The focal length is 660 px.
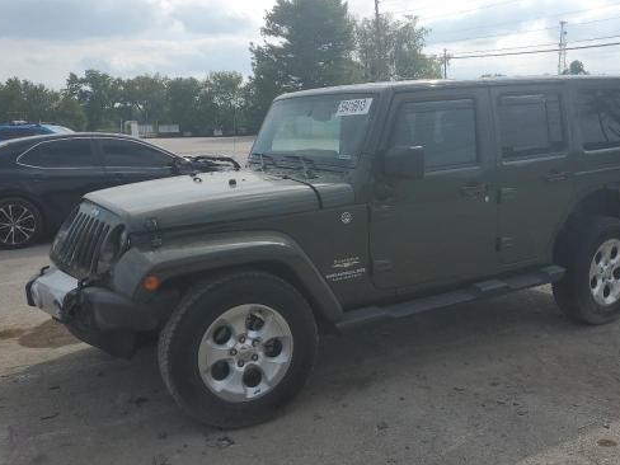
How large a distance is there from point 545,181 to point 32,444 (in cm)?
386

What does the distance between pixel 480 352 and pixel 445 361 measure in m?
0.33

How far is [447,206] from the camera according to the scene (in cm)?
452

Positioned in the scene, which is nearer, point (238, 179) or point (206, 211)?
point (206, 211)

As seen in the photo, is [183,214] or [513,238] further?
[513,238]

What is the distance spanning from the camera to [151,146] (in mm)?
9838

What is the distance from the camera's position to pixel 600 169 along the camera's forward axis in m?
5.29

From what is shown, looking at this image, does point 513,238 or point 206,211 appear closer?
point 206,211

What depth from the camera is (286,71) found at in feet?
209

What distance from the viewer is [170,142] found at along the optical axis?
4958cm

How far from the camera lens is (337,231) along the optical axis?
4.08 meters

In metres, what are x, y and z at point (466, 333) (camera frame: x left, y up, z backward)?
(-1.25, -0.80, -5.24)

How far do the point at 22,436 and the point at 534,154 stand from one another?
3903 mm

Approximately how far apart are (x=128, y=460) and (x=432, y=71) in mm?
79098

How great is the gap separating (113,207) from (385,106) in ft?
5.92

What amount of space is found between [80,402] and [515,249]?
3193mm

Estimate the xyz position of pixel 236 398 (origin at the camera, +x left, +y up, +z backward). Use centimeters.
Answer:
(41, -92, -371)

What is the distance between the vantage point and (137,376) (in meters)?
4.56

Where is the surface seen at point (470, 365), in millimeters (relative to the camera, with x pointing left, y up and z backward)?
(-1121, -926, -4585)

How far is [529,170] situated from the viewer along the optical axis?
191 inches

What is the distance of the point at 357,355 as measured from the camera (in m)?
4.86
